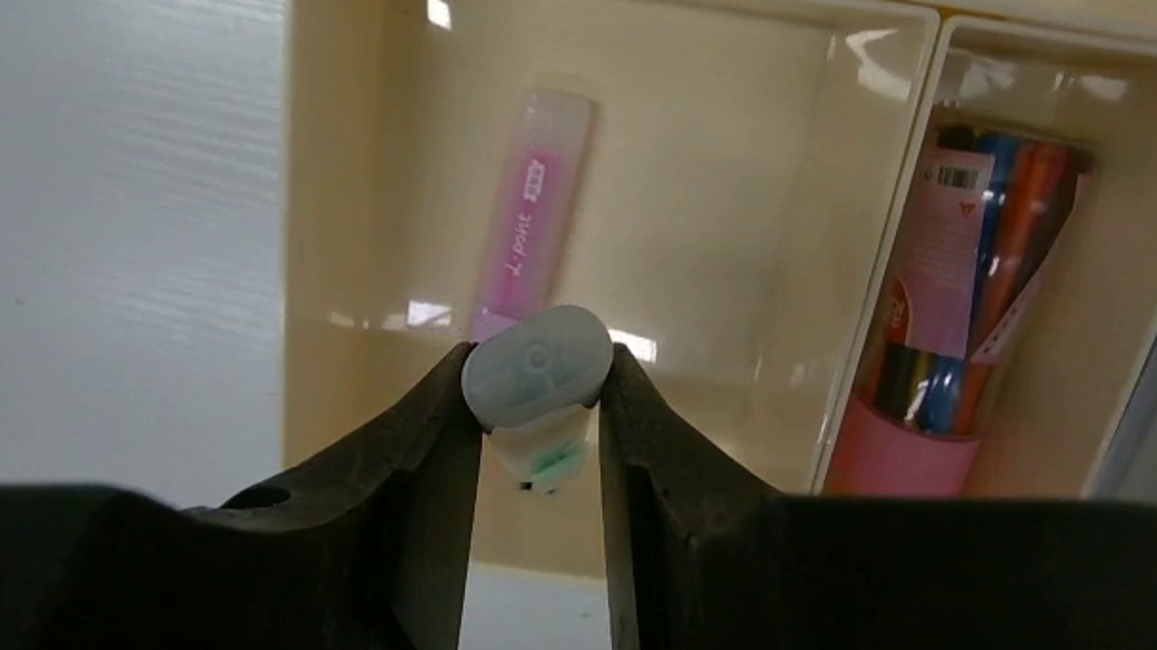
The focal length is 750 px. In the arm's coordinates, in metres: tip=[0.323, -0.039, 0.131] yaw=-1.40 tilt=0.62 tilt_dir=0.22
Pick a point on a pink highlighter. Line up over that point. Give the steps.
Pink highlighter: pixel (530, 212)
Going straight down, the gripper lands at: (540, 359)
Gap right in the picture ~ -0.012 m
Gap up in the picture ~ 0.009 m
Picture right, in the arm's axes = (cos(yaw), sin(yaw)) = (cos(-1.40), sin(-1.40)) = (0.170, -0.985)
Picture up, in the arm's axes = (-sin(yaw), cos(yaw)) = (0.985, 0.170)
Move = gap right * picture right + gap up * picture up = -0.012 * (0.170, -0.985) + 0.009 * (0.985, 0.170) = (0.007, 0.013) m
New position = tip + move = (0.323, -0.039) + (0.007, 0.013) = (0.330, -0.026) m
Distance to move = sqrt(0.007**2 + 0.013**2) = 0.015 m
Lined up to begin with (within 0.02 m)? 0.015 < 0.02, so yes
